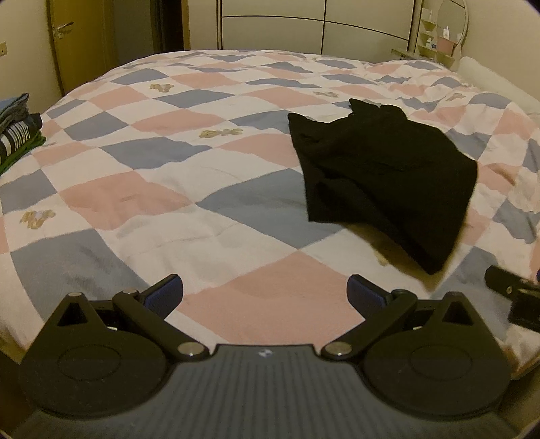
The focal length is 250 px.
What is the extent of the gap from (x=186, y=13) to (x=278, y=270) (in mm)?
2325

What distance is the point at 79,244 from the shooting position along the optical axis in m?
0.23

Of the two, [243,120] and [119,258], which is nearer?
[119,258]

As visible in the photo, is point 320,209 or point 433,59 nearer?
point 320,209

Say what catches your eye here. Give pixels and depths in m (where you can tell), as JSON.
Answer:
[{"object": "wardrobe", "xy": [321, 30], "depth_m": 1.696}, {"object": "mirror", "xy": [453, 19]}, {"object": "door", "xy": [78, 44]}, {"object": "black garment", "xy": [387, 168], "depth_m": 0.267}]

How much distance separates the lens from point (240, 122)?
48.2 cm

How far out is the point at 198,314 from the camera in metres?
0.20

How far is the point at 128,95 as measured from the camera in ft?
1.91

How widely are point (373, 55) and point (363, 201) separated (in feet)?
7.56

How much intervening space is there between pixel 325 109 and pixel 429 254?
45.2cm

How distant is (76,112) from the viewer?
536 millimetres

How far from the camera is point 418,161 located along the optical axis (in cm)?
25.7

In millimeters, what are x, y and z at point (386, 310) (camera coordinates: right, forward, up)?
(43, 78, -34)

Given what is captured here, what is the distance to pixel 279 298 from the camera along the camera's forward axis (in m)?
0.21

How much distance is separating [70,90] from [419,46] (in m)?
2.94

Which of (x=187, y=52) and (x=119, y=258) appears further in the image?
(x=187, y=52)

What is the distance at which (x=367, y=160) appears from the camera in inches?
11.32

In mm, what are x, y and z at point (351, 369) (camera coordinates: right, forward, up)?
(21, 51, -38)
